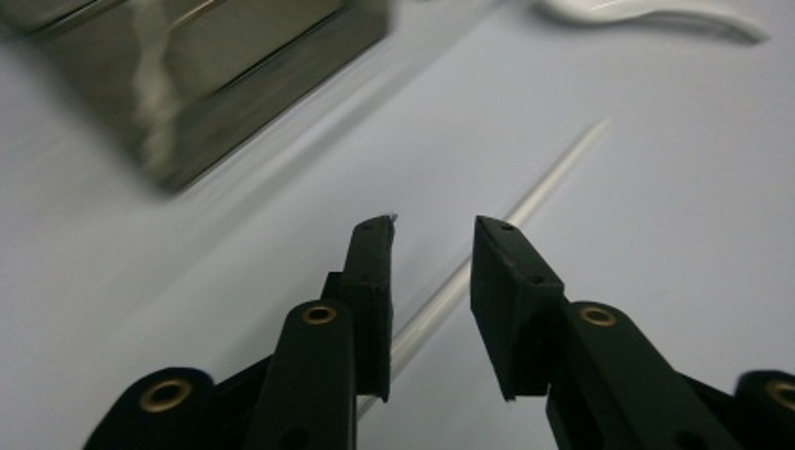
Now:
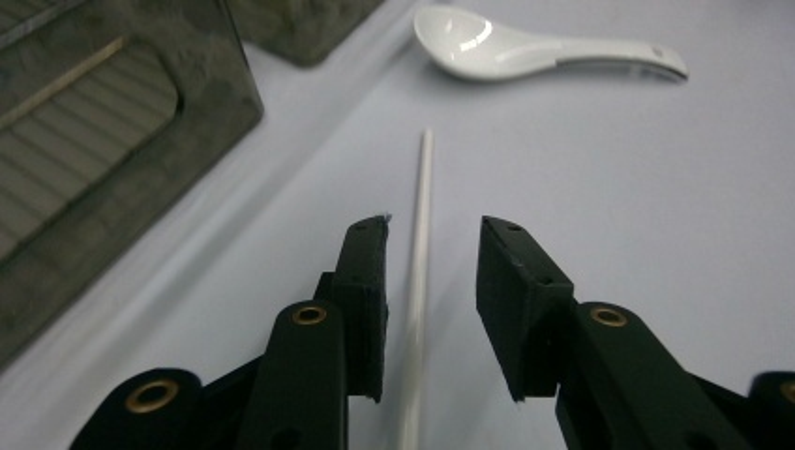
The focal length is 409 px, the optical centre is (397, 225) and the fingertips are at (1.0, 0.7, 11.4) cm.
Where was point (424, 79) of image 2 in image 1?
[526, 19]
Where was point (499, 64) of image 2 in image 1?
[598, 10]
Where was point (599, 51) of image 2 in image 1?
[688, 7]
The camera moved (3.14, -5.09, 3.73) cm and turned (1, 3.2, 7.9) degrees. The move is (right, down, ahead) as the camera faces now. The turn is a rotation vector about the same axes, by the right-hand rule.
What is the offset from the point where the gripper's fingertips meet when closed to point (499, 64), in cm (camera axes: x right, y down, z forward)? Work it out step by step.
In image 1: (598, 10)
Lens distortion: small
With the camera's turn undone = (598, 10) rotated by (-1, -3.2, -7.9) degrees = (539, 1)
Parallax in y = 1 − 64 = -63 px
Pixels from centre = 1 − 225 = -224 px
Depth = (focal length × move down − pixels from centre × move ahead) / parallax = (409 × (-5.09) − (-224) × 3.73) / (-63) = (-2081.81 − (-835.52)) / (-63) = -1246.29 / (-63) = 19.8 cm
Right of the camera = (x − centre x) × depth / focal length = (499 − 397) × 19.8 / 409 = 4.9 cm
Down from the camera = (y − centre y) × depth / focal length = (64 − 225) × 19.8 / 409 = -7.8 cm
Offset = (right, down, depth) − fingertips = (4.9, -7.8, 19.8) − (1.0, 0.7, 11.4) = (3.9, -8.5, 8.4) cm
Would the fingertips close on that exact spot? no
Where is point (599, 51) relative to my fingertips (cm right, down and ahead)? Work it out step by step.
In image 1: (688, 7)
Lens distortion: small
With the camera's turn undone = (688, 7) rotated by (-1, -3.2, -7.9) degrees = (622, -11)
Parallax in y = -11 − 51 = -62 px
Pixels from centre = -11 − 225 = -236 px
Depth = (focal length × move down − pixels from centre × move ahead) / parallax = (409 × (-5.09) − (-236) × 3.73) / (-62) = (-2081.81 − (-880.28)) / (-62) = -1201.53 / (-62) = 19.4 cm
Right of the camera ≈ 9.7 cm
Down from the camera ≈ -8.4 cm
Offset = (right, down, depth) − fingertips = (9.7, -8.4, 19.4) − (1.0, 0.7, 11.4) = (8.7, -9.1, 8.0) cm
Would the fingertips close on that exact spot? no
